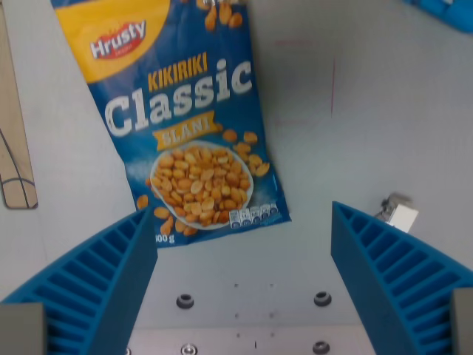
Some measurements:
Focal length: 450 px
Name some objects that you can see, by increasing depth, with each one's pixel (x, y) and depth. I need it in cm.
blue peanut bag: [172, 83], 34.1 cm
white metal connector: [397, 211], 39.6 cm
wooden board: [18, 187], 41.1 cm

